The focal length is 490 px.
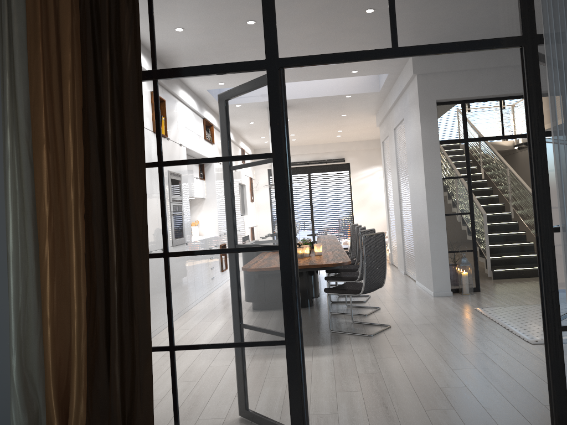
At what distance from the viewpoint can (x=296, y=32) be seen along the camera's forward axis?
8.98ft

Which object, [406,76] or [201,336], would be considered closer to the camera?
[201,336]

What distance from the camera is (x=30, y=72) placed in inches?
99.7

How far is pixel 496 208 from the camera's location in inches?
375

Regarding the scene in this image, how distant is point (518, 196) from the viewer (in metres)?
8.89

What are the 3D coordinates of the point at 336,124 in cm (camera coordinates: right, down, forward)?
(128, -183, 1189)

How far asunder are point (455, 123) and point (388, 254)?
256 inches

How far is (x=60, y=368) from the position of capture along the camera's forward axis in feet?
8.05

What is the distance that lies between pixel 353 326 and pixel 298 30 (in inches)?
140

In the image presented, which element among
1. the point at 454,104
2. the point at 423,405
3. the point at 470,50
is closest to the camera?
the point at 470,50

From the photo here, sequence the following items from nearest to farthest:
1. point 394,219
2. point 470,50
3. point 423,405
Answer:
point 470,50 → point 423,405 → point 394,219

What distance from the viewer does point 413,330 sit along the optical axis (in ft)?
16.5

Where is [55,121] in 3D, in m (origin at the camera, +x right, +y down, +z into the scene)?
(-1.17, -0.40, 2.52)

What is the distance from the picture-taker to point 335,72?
24.2 feet

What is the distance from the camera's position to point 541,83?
2.63m

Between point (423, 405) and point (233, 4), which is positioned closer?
point (233, 4)

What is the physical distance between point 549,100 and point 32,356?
2872 mm

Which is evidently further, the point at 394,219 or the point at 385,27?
the point at 394,219

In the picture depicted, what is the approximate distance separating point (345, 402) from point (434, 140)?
4440 millimetres

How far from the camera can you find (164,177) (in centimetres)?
277

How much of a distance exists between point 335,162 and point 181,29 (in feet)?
41.4

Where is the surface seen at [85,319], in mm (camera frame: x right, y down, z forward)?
(-997, 601, 2472)

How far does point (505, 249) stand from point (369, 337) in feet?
15.0
